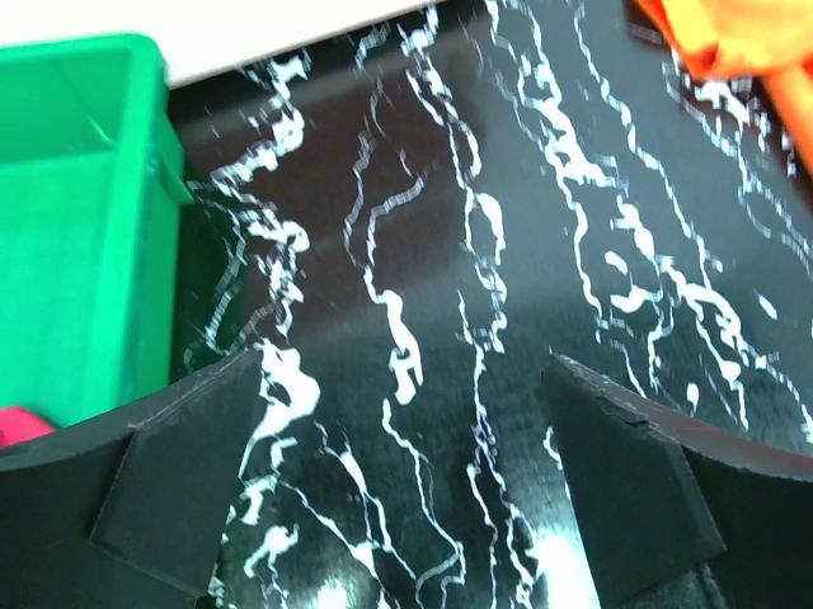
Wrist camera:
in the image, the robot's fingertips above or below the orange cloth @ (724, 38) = below
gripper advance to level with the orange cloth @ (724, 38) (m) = 0.214
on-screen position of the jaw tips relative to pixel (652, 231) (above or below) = below
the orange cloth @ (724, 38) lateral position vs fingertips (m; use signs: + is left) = -0.179
